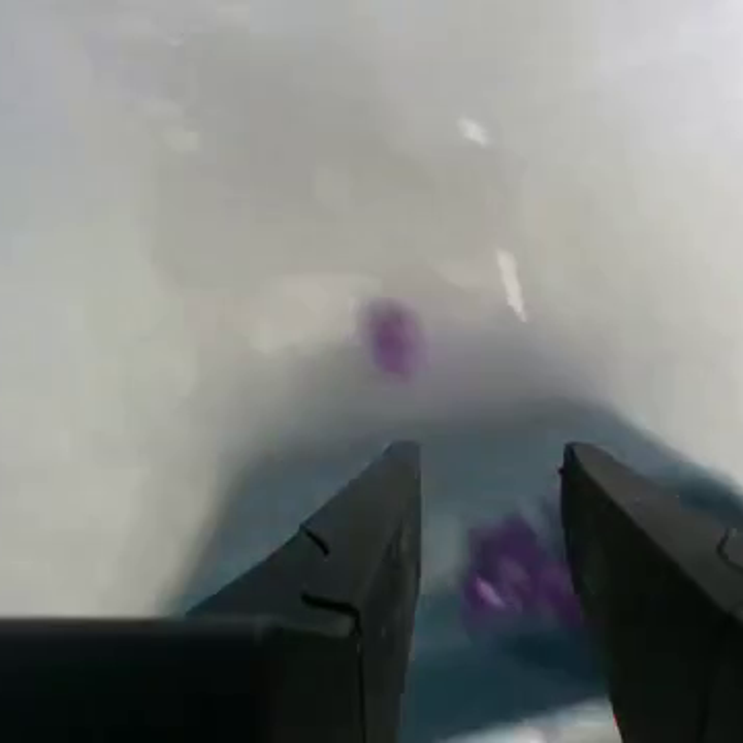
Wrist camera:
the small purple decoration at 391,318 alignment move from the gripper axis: 3 cm left / 0 cm up
